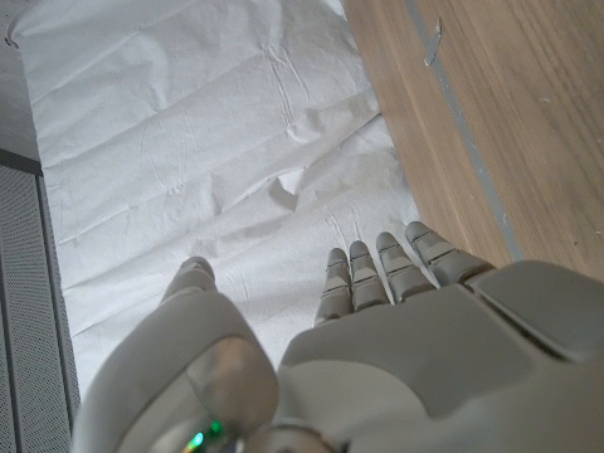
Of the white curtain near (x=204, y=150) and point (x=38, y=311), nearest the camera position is the white curtain near (x=204, y=150).
